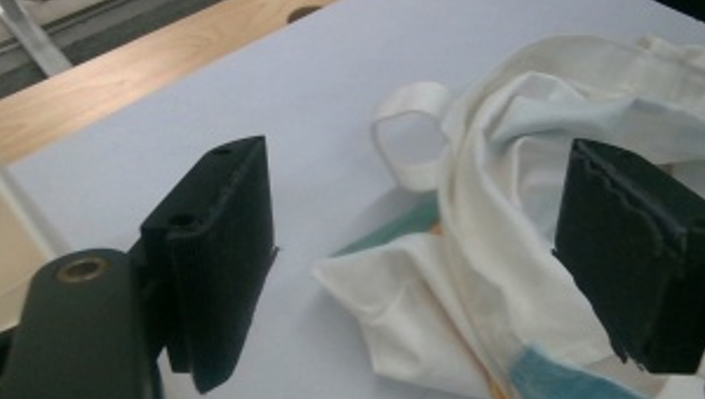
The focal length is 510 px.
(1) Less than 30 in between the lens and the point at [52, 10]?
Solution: No
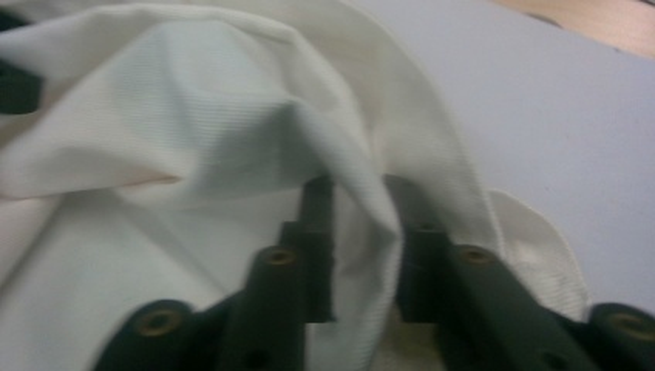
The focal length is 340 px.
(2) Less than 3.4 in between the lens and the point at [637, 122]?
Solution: No
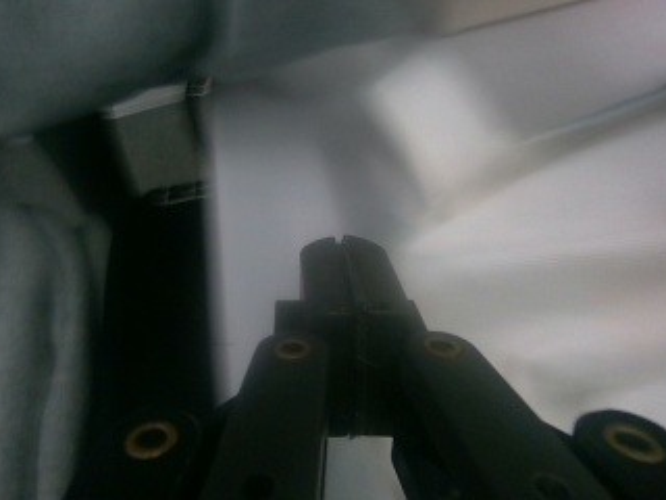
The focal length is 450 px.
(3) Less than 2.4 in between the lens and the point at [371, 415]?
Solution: No
